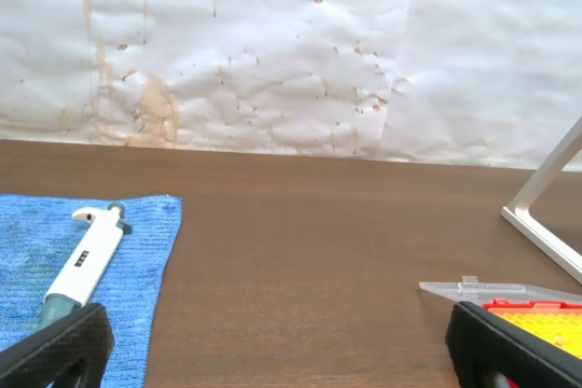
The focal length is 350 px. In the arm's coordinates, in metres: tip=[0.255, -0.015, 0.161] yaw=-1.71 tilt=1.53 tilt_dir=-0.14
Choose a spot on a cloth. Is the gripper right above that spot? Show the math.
Cloth: at (5, 236)
Where the gripper would land: below the image
Gap right in the image ≈ -0.277 m
Gap up in the image ≈ 0.212 m
Image right, in the arm's axes = (cos(yaw), sin(yaw)) = (cos(-1.71), sin(-1.71)) = (-0.139, -0.990)
Image up, in the arm's axes = (-sin(yaw), cos(yaw)) = (0.990, -0.139)
Move = gap right · image right + gap up · image up = -0.277 · (-0.139, -0.990) + 0.212 · (0.990, -0.139) = (0.248, 0.245) m
Goal = tip + move = (0.255, -0.015) + (0.248, 0.245) = (0.503, 0.230) m
Length of the move = √(0.248² + 0.245²) = 0.349 m
Lined up (within 0.02 m)? 0.349 ≥ 0.02, so no
